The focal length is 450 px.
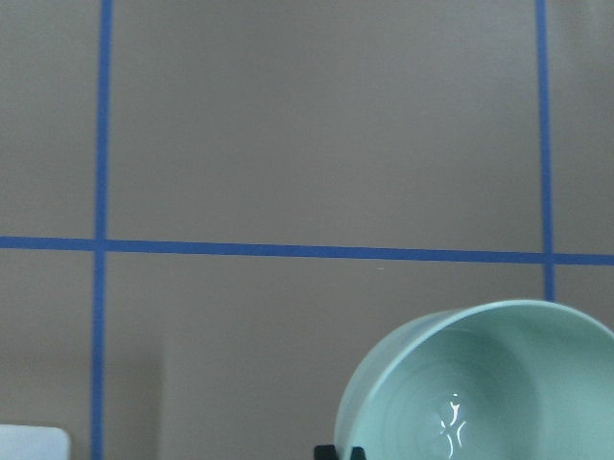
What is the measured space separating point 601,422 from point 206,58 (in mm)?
387

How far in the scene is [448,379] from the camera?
213 mm

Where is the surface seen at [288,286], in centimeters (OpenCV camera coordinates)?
(-1.7, 4.7, 39.5)

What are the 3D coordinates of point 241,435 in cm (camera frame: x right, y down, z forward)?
(-5.7, 17.5, 38.5)

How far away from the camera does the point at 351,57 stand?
41.1 centimetres

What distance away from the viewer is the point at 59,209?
1.277 ft

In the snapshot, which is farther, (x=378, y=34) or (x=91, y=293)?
(x=378, y=34)

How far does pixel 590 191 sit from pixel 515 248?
0.299ft

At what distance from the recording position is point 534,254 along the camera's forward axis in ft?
1.34

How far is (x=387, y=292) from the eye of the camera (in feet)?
1.31

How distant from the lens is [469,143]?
41.2 centimetres

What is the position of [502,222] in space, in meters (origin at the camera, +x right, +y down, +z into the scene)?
(0.178, -0.009, 0.408)

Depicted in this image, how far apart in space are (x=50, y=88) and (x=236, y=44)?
0.17 m

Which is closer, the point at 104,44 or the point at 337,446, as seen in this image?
the point at 337,446

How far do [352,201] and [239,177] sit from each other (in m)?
0.10

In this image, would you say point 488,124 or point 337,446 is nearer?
point 337,446

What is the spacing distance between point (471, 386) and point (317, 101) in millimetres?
282

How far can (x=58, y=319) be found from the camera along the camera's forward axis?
0.38 metres

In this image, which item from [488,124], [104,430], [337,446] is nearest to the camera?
[337,446]

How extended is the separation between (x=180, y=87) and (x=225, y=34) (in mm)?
64

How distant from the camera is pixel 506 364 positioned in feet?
0.69

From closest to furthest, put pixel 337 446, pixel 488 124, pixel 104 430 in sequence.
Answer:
1. pixel 337 446
2. pixel 104 430
3. pixel 488 124

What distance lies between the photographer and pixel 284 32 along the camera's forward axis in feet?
1.34
